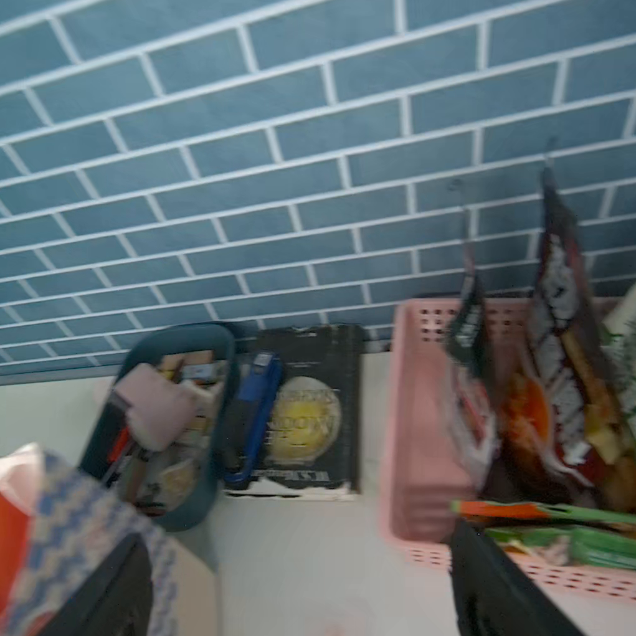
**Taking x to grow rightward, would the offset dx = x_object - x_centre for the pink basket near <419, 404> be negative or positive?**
Positive

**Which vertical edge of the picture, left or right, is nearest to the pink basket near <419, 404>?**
Right

